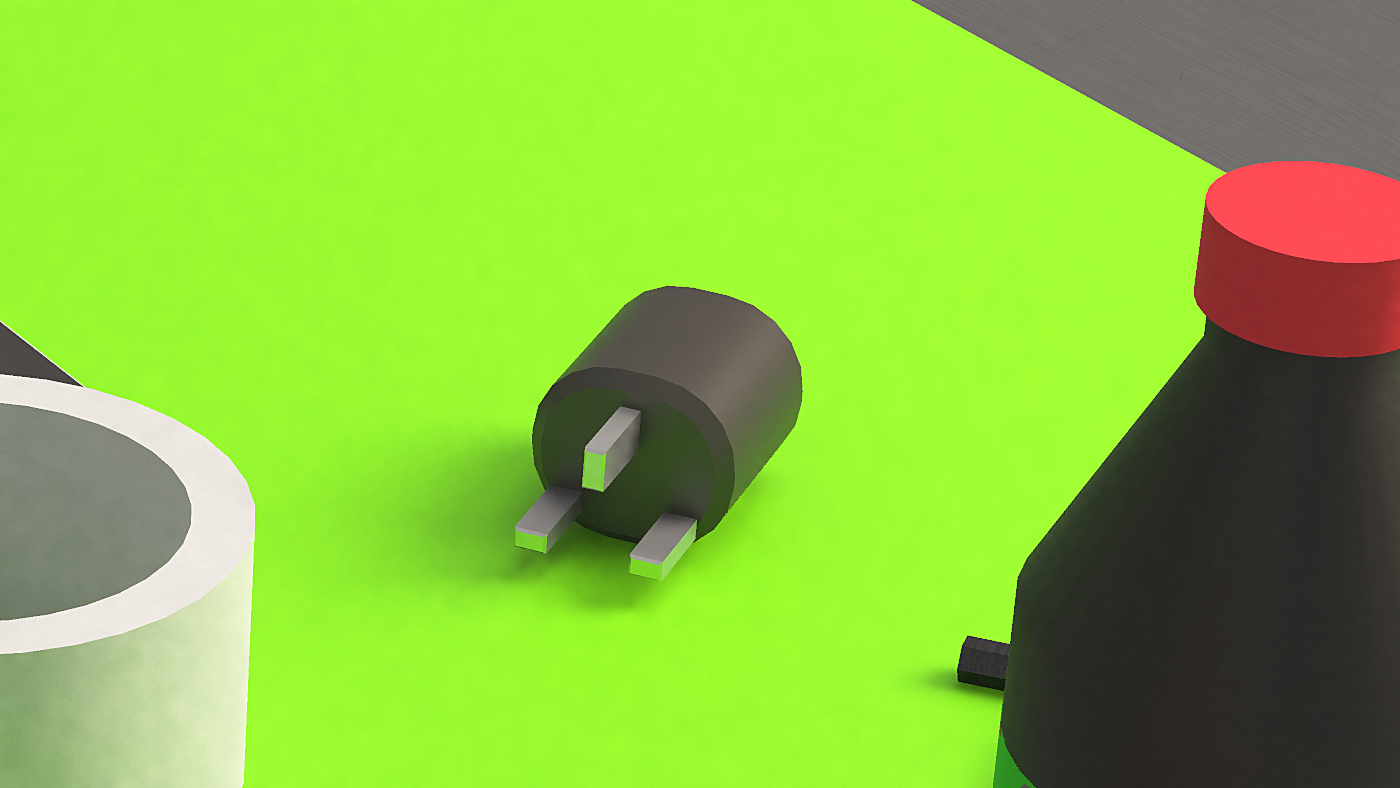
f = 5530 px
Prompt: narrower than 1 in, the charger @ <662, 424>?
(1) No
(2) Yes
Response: 1

